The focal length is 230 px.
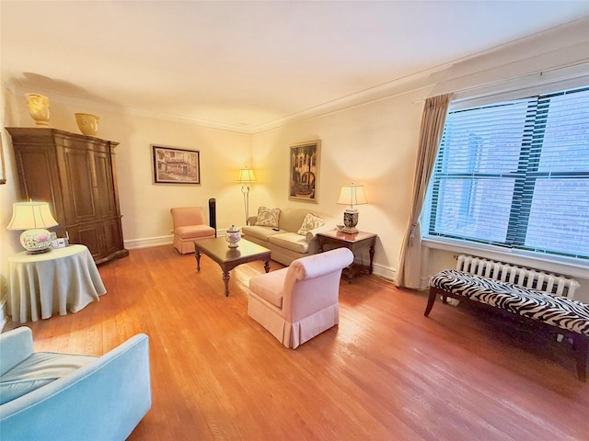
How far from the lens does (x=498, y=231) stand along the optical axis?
252cm

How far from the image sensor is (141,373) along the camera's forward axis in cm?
127

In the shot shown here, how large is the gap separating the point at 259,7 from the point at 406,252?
2.88 m

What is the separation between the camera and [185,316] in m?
2.38

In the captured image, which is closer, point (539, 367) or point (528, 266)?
point (539, 367)

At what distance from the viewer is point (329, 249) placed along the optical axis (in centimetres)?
370

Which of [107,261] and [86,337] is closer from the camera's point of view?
[86,337]

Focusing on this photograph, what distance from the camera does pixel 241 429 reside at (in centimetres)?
132

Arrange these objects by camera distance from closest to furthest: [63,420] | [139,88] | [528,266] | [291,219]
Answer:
1. [63,420]
2. [528,266]
3. [139,88]
4. [291,219]

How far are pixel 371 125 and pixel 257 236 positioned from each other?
2577 mm

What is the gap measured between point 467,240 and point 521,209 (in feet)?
1.87

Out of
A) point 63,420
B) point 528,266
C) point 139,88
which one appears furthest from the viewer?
point 139,88

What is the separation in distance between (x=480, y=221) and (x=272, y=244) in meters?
2.80

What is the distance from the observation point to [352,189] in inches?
129

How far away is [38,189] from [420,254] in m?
4.94

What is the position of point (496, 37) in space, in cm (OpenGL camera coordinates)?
(178, 162, -207)

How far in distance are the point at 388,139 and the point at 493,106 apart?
3.60ft

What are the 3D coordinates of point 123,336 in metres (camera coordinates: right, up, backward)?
(-1.51, -1.03, -2.07)

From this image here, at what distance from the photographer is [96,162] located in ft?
11.6

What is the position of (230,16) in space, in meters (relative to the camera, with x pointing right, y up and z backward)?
(-0.50, 1.60, -1.84)

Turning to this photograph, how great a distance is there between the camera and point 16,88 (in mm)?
3188

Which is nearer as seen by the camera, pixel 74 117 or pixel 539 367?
pixel 539 367

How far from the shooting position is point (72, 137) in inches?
125
